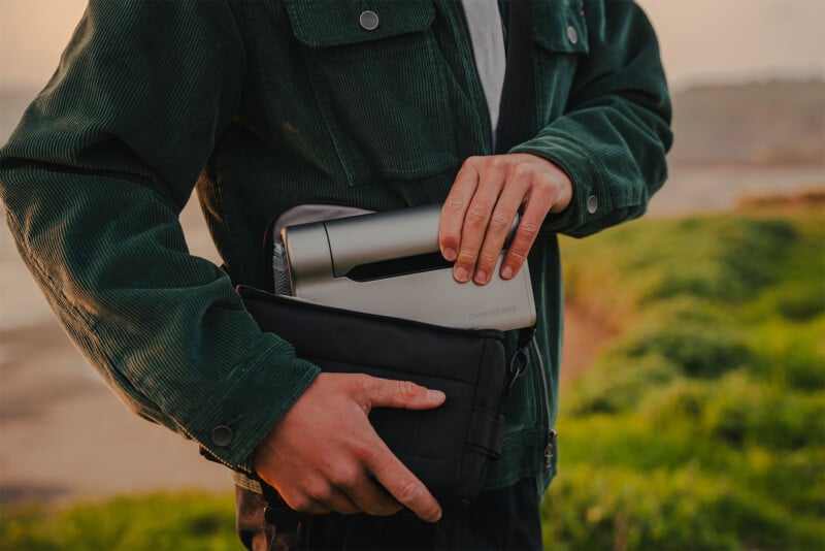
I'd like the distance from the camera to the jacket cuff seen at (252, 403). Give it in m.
0.957 m
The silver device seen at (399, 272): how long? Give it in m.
0.242 m
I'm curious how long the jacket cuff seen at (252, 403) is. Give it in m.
0.114 m
